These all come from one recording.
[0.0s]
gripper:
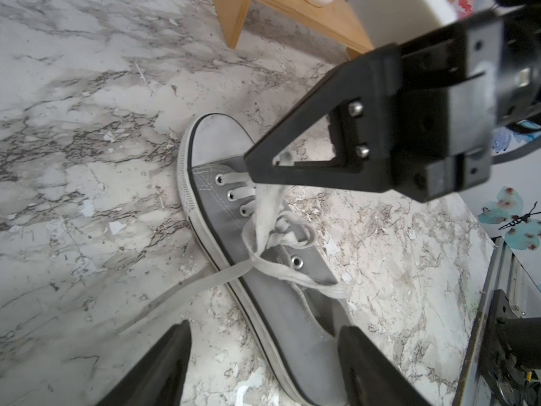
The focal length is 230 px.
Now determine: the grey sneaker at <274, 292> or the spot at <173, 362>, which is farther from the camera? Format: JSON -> {"estimate": "grey sneaker at <274, 292>"}
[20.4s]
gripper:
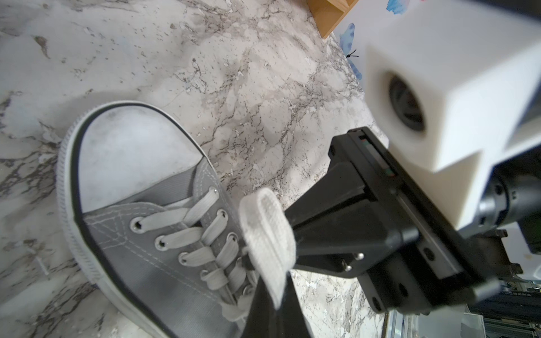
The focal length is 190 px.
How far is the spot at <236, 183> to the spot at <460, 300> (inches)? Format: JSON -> {"estimate_in": 6.6}
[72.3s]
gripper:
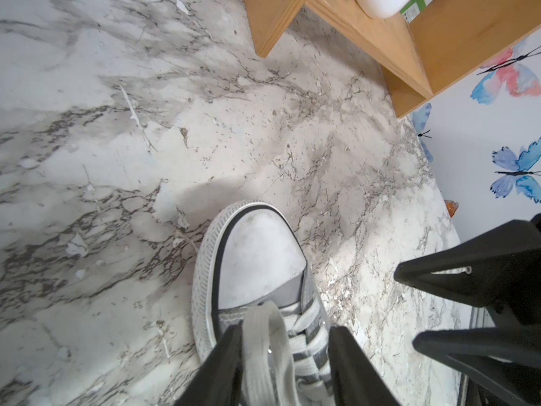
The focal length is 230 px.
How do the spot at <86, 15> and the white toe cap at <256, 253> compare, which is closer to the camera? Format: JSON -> {"estimate": "white toe cap at <256, 253>"}
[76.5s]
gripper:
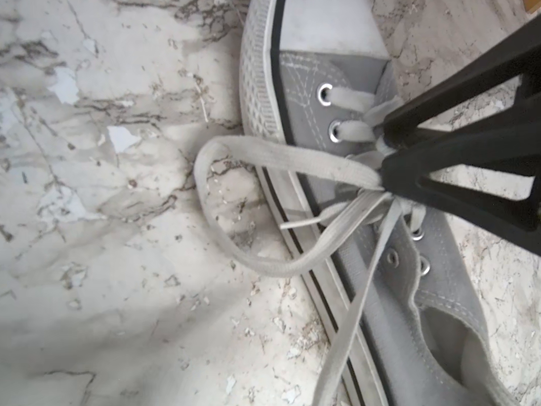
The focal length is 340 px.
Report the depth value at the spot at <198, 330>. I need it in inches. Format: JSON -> {"estimate_in": 5.4}
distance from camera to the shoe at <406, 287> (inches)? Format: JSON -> {"estimate_in": 5.5}
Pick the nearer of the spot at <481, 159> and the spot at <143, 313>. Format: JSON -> {"estimate": "spot at <481, 159>"}
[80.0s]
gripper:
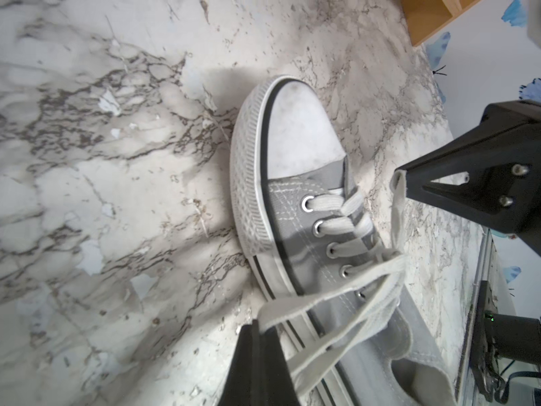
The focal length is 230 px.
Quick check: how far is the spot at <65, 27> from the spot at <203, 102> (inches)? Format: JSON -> {"estimate_in": 2.6}
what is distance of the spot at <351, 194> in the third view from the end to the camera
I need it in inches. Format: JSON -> {"estimate_in": 11.7}
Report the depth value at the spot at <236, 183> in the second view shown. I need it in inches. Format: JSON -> {"estimate_in": 7.6}
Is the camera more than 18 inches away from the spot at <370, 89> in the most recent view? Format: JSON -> {"estimate": false}
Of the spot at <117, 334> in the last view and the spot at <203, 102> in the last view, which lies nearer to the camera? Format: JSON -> {"estimate": "spot at <117, 334> in the last view"}
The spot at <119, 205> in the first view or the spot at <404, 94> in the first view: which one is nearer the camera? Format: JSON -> {"estimate": "spot at <404, 94> in the first view"}
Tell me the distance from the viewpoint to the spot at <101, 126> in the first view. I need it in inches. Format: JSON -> {"estimate_in": 7.7}
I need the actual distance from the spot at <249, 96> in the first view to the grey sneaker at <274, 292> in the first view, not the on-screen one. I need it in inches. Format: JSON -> {"estimate_in": 9.8}
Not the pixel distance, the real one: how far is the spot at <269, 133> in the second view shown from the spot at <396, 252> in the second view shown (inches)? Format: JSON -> {"estimate_in": 7.4}
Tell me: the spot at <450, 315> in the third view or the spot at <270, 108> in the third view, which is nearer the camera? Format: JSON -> {"estimate": "spot at <270, 108> in the third view"}
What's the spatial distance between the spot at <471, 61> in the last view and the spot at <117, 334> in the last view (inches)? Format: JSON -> {"estimate_in": 29.4}
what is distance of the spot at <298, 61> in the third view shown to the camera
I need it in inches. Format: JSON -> {"estimate_in": 11.9}
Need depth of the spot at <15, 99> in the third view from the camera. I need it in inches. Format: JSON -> {"estimate_in": 5.1}
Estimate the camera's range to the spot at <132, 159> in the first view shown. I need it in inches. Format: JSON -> {"estimate_in": 7.8}
